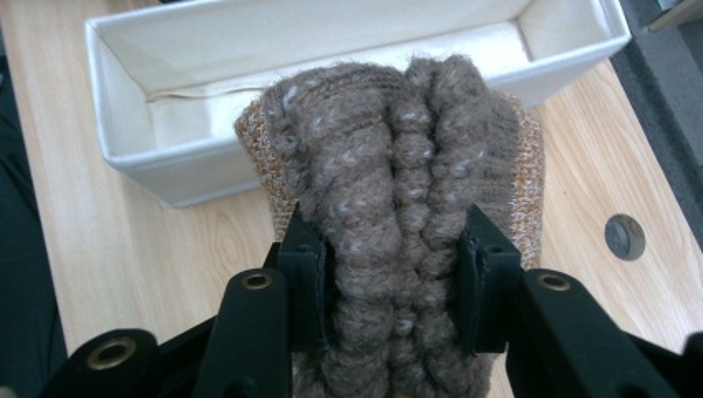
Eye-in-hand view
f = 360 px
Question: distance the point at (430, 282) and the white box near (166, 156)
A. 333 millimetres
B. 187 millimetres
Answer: B

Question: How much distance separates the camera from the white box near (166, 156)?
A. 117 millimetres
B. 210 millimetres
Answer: B

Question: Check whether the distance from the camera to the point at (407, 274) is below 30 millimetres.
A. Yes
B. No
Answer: B

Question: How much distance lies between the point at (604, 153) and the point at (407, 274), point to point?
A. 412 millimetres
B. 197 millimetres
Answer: A

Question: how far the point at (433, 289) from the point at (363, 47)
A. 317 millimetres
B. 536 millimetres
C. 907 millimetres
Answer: A

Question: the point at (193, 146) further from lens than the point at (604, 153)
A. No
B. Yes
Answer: A

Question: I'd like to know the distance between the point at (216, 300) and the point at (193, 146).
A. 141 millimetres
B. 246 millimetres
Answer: A

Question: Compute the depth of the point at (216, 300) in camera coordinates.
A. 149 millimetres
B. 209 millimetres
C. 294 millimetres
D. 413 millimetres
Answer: C

